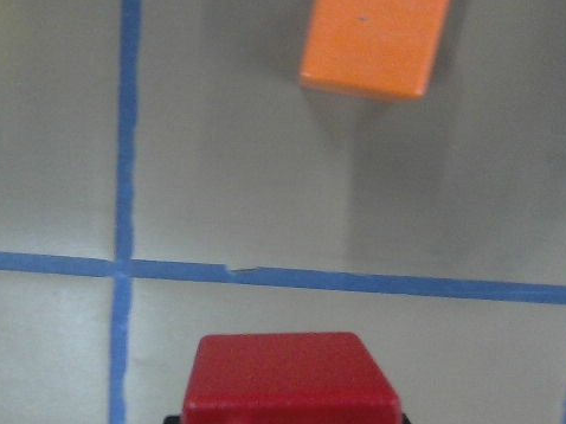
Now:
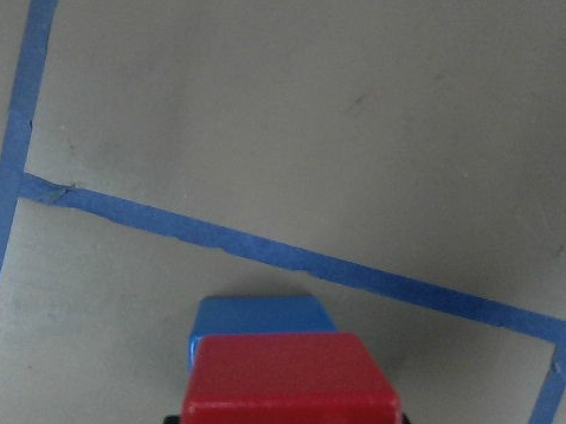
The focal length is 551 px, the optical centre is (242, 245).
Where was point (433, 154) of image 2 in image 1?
out of view
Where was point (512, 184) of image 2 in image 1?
out of view
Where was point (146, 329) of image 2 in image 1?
out of view
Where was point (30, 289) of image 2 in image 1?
out of view
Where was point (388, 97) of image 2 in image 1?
out of view
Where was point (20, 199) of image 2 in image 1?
out of view
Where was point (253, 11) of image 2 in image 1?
out of view
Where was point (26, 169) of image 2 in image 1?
out of view
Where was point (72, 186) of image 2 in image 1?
out of view
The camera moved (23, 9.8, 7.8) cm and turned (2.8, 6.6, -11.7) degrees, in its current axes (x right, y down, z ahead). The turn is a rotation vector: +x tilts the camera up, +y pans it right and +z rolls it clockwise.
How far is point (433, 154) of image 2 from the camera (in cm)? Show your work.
Match in image 1: out of view, so can't triangulate
Estimated depth ~ 21.6 cm
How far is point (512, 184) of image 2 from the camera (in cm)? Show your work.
Match in image 1: out of view, so can't triangulate
Estimated depth ~ 21.8 cm
